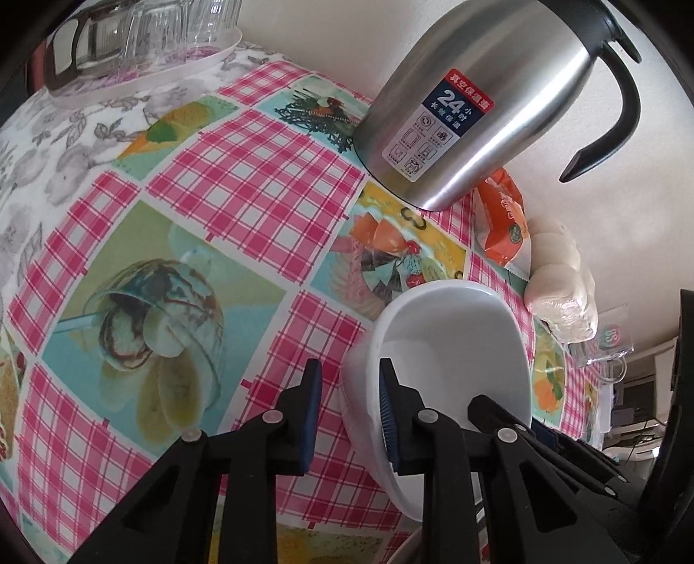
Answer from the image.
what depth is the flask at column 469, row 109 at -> 129 mm.
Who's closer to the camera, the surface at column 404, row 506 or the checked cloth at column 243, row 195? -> The surface at column 404, row 506.
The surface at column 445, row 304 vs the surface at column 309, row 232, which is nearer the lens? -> The surface at column 445, row 304.
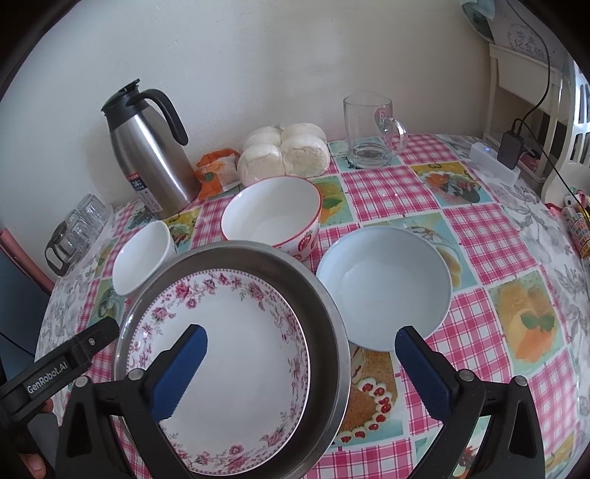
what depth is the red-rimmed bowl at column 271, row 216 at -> 300 mm.
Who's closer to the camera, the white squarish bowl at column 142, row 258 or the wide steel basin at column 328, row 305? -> The wide steel basin.
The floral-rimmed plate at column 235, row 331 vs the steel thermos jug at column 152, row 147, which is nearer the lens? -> The floral-rimmed plate.
